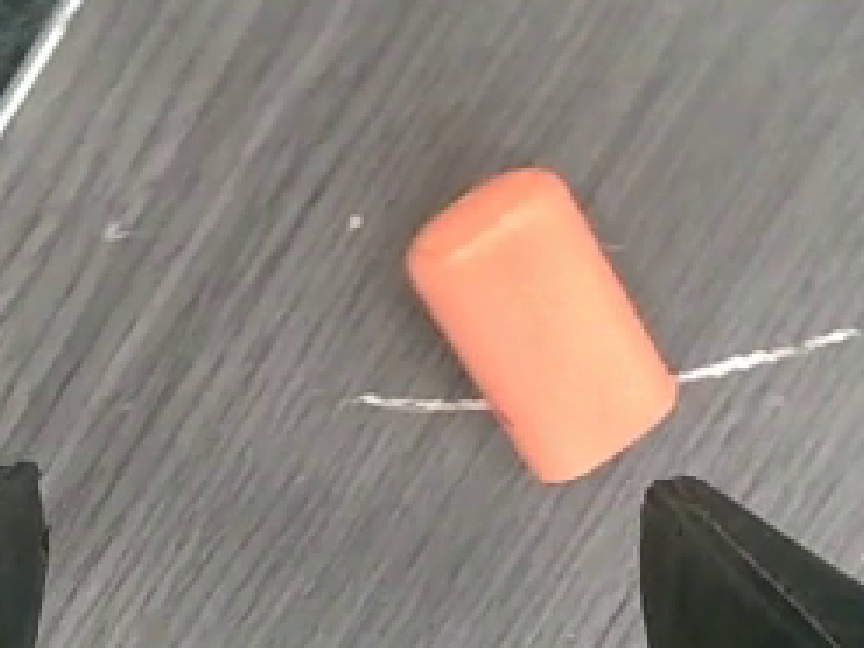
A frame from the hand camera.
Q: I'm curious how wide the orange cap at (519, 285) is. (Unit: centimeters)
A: 2.3 cm
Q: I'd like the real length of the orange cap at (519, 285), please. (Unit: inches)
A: 1.6 in
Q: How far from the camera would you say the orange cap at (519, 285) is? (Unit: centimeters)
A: 17.7 cm
